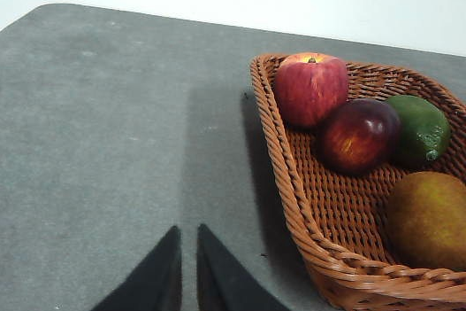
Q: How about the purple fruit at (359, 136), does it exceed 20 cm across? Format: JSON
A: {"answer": false}
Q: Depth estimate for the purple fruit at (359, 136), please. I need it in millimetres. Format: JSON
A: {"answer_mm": 317}
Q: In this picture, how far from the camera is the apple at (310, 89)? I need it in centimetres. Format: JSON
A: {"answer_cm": 36.1}
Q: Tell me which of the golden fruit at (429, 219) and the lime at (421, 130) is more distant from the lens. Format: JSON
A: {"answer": "lime"}
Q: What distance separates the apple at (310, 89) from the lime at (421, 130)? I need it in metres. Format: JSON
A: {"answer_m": 0.096}
